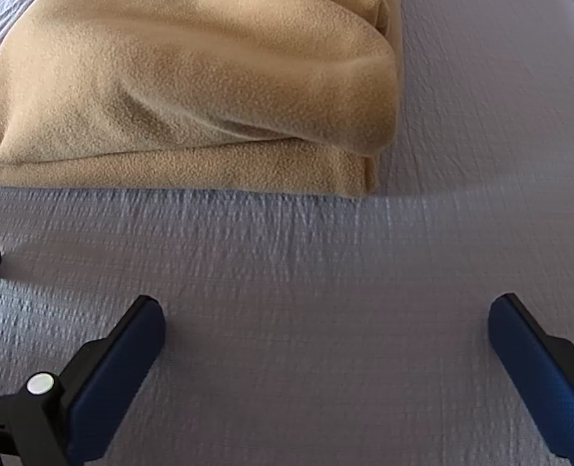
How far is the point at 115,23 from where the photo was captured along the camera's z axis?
4.59 inches

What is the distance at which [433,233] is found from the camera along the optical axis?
0.123 m

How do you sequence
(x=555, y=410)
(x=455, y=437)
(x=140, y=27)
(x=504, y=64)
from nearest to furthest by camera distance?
1. (x=555, y=410)
2. (x=455, y=437)
3. (x=140, y=27)
4. (x=504, y=64)

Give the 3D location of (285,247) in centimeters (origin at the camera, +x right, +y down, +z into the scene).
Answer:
(-0.1, 0.5, 12.5)

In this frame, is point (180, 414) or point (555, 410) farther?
point (180, 414)

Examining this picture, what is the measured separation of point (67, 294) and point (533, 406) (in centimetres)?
14.7

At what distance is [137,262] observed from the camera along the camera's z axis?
127 mm

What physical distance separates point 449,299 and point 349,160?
0.177 ft

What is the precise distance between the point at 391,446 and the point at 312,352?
0.036m

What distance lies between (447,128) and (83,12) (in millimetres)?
161

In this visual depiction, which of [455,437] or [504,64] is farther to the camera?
[504,64]

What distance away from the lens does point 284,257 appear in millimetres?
123

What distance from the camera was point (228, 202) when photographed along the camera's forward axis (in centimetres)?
13.6

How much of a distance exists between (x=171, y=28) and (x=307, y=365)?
118 mm

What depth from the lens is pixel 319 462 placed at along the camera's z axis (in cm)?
9.2

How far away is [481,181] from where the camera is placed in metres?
0.130

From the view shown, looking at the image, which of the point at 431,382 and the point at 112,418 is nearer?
the point at 112,418

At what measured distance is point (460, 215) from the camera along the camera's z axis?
12.5 centimetres

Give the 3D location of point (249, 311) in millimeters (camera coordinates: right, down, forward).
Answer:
(-12, 24, 116)

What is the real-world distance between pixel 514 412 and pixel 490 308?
3.4 cm

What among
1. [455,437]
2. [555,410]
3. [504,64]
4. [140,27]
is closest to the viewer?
[555,410]

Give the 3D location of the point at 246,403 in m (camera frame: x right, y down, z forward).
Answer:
(-0.012, 0.048, 0.102)

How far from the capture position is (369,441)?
0.308 feet
